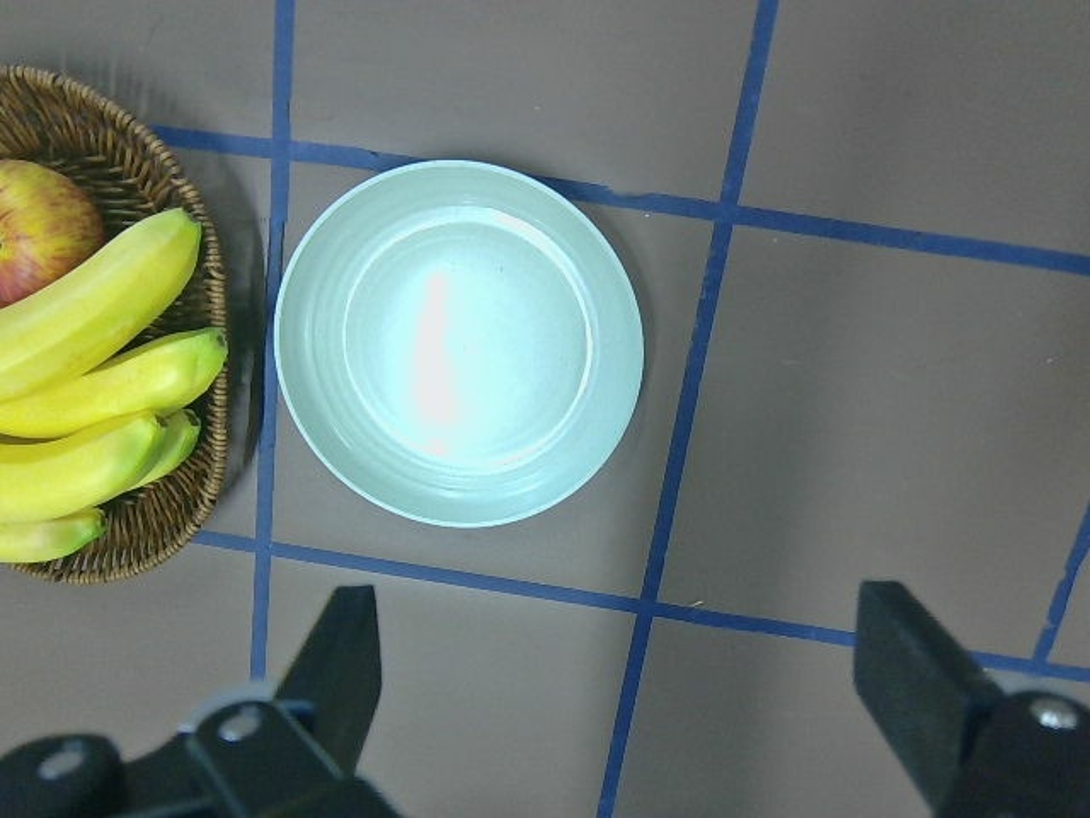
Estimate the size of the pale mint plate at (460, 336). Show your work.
True size ≈ 19.5 cm
Opposite edges: (275, 343), (642, 343)
Size in pixels = 642 − 275 = 367 px
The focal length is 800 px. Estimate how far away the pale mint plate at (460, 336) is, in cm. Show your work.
Depth = focal length × true size / size in pixels = 800 × 19.5 / 367 = 42.5 cm
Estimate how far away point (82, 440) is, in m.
0.39
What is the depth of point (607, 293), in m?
0.42
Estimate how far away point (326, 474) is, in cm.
47.2
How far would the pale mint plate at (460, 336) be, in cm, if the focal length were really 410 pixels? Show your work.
Depth = focal length × true size / size in pixels = 410 × 19.5 / 367 = 21.8 cm
